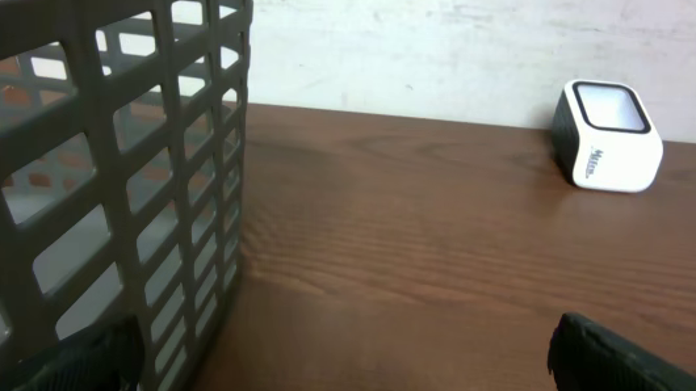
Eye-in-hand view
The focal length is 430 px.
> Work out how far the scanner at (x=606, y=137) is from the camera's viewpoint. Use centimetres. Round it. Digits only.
44
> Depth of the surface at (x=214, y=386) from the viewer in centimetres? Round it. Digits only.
25
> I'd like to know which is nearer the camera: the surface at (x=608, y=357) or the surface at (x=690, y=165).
surface at (x=608, y=357)
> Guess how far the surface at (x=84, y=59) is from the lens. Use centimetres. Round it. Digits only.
10
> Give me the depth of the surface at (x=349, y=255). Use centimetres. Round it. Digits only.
36
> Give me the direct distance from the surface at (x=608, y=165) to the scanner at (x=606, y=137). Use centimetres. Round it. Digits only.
3
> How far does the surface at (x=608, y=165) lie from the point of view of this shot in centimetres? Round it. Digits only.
45
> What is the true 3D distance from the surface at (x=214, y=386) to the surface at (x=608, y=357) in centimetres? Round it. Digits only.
23
